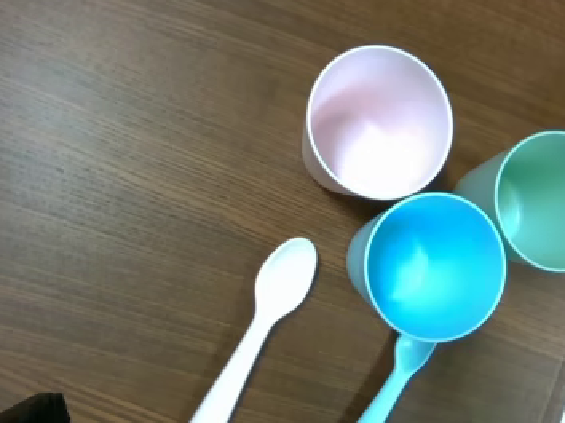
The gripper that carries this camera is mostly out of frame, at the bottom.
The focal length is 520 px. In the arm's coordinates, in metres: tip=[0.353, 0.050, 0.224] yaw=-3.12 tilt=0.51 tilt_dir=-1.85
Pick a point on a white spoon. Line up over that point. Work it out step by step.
White spoon: pixel (284, 276)
Spot straight below the gripper: (256, 301)
Offset right in the image ~ 0.017 m
Offset up in the image ~ 0.015 m
Image right, in the arm's axes = (cos(yaw), sin(yaw)) = (cos(-3.12), sin(-3.12)) = (-1.000, -0.022)
Image up, in the arm's axes = (-sin(yaw), cos(yaw)) = (0.022, -1.000)
Move = offset right * image right + offset up * image up = 0.017 * (-1.000, -0.022) + 0.015 * (0.022, -1.000) = (-0.017, -0.015) m
New position = tip + move = (0.353, 0.050) + (-0.017, -0.015) = (0.336, 0.035) m
Distance to move = sqrt((-0.017)**2 + (-0.015)**2) = 0.023 m
Lined up to begin with (within 0.02 m)? 0.023 >= 0.02, so no
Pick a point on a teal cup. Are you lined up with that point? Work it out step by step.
Teal cup: pixel (548, 192)
Spot straight below the gripper: (256, 301)
Offset right in the image ~ 0.185 m
Offset up in the image ~ 0.071 m
Image right, in the arm's axes = (cos(yaw), sin(yaw)) = (cos(-3.12), sin(-3.12)) = (-1.000, -0.022)
Image up, in the arm's axes = (-sin(yaw), cos(yaw)) = (0.022, -1.000)
Move = offset right * image right + offset up * image up = 0.185 * (-1.000, -0.022) + 0.071 * (0.022, -1.000) = (-0.183, -0.075) m
New position = tip + move = (0.353, 0.050) + (-0.183, -0.075) = (0.170, -0.025) m
Distance to move = sqrt((-0.183)**2 + (-0.075)**2) = 0.198 m
Lined up (within 0.02 m)? 0.198 >= 0.02, so no
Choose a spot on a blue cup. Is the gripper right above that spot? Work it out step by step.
Blue cup: pixel (426, 259)
Spot straight below the gripper: (256, 301)
Offset right in the image ~ 0.109 m
Offset up in the image ~ 0.027 m
Image right, in the arm's axes = (cos(yaw), sin(yaw)) = (cos(-3.12), sin(-3.12)) = (-1.000, -0.022)
Image up, in the arm's axes = (-sin(yaw), cos(yaw)) = (0.022, -1.000)
Move = offset right * image right + offset up * image up = 0.109 * (-1.000, -0.022) + 0.027 * (0.022, -1.000) = (-0.108, -0.029) m
New position = tip + move = (0.353, 0.050) + (-0.108, -0.029) = (0.245, 0.021) m
Distance to move = sqrt((-0.108)**2 + (-0.029)**2) = 0.112 m
Lined up (within 0.02 m)? 0.112 >= 0.02, so no
